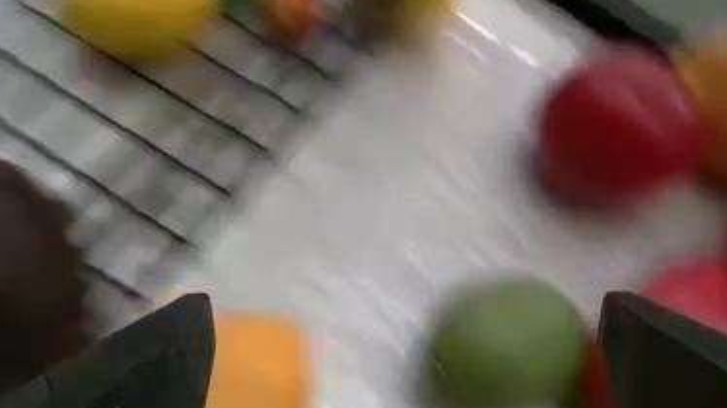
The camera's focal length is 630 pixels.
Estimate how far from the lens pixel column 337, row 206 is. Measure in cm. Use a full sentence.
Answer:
Pixel column 337, row 206 sits 28 cm from the camera.
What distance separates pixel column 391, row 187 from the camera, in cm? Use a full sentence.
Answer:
Measured from the camera, pixel column 391, row 187 is 29 cm away.
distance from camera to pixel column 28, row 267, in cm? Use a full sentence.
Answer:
The distance between the lens and pixel column 28, row 267 is 18 cm.
